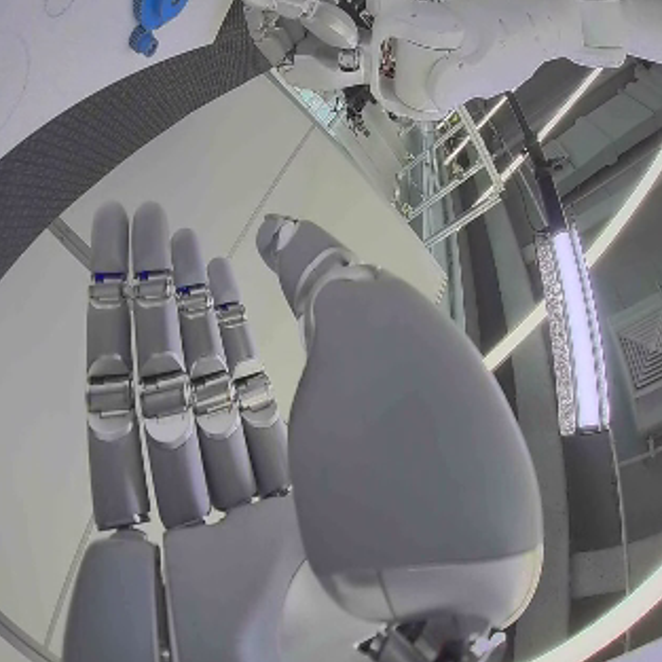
Give me the range from the camera to the point at <115, 45>. [cm]
=> 14.6 centimeters
camera distance: the point at <546, 286> less than the point at <356, 182>?
=> yes
In the actual world, the point at <115, 45> is how far from the point at <240, 161> in cm?
=> 115.1 centimeters
Camera distance of the point at <153, 163> in cm?
=> 99.2 centimeters
What's the z-distance of the point at <142, 174> from the camera in cm?
=> 96.8 centimeters
